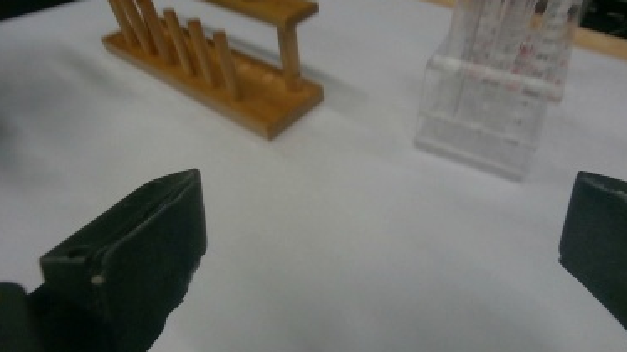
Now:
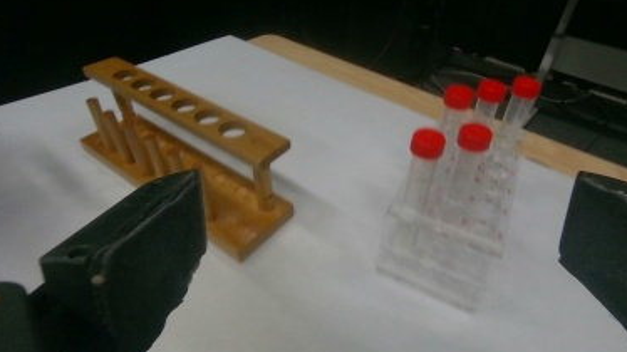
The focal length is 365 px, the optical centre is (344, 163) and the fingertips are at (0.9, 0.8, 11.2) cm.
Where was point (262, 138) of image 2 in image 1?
[286, 1]
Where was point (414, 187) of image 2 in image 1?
[459, 30]
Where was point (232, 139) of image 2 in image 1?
[254, 3]
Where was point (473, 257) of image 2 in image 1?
[526, 108]
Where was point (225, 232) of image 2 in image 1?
[252, 110]
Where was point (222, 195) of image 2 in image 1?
[248, 80]
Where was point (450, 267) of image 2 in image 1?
[497, 127]
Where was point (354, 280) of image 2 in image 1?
[390, 156]
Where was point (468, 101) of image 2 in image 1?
out of view
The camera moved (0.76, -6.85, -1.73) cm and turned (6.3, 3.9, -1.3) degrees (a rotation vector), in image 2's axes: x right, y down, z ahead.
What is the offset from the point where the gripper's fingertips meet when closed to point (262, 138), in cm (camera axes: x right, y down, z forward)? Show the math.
Match in image 1: (286, 1)
Lens distortion: small
Without the rotation = (286, 1) rotated by (-6.3, -3.9, 1.3) degrees = (266, 44)
Parallax in y = 44 - 138 = -94 px
Pixels from centre = 44 - 163 = -119 px
Depth = (focal length * move down - pixels from centre * move ahead) / parallax = (365 * (-6.85) - (-119) * (-1.73)) / (-94) = (-2500.25 - 205.87) / (-94) = -2706.12 / (-94) = 28.8 cm
Right of the camera = (x - centre x) * depth / focal length = (262 - 344) * 28.8 / 365 = -6.5 cm
Down from the camera = (y - centre y) * depth / focal length = (138 - 163) * 28.8 / 365 = -2.0 cm
From the fingertips = (right, down, depth) - fingertips = (-6.5, -2.0, 28.8) - (0.9, 0.8, 11.2) = (-7.4, -2.8, 17.6) cm
If I closed now, would that point be between the fingertips? no
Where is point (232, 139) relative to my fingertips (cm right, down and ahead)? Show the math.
Match in image 1: (254, 3)
Lens distortion: small
Without the rotation = (254, 3) rotated by (-6.3, -3.9, 1.3) degrees = (235, 44)
Parallax in y = 44 - 139 = -95 px
Pixels from centre = 44 - 163 = -119 px
Depth = (focal length * move down - pixels from centre * move ahead) / parallax = (365 * (-6.85) - (-119) * (-1.73)) / (-95) = (-2500.25 - 205.87) / (-95) = -2706.12 / (-95) = 28.5 cm
Right of the camera = (x - centre x) * depth / focal length = (232 - 344) * 28.5 / 365 = -8.7 cm
Down from the camera = (y - centre y) * depth / focal length = (139 - 163) * 28.5 / 365 = -1.9 cm
From the fingertips = (right, down, depth) - fingertips = (-8.7, -1.9, 28.5) - (0.9, 0.8, 11.2) = (-9.6, -2.7, 17.3) cm
If I closed now, would that point be between the fingertips? no
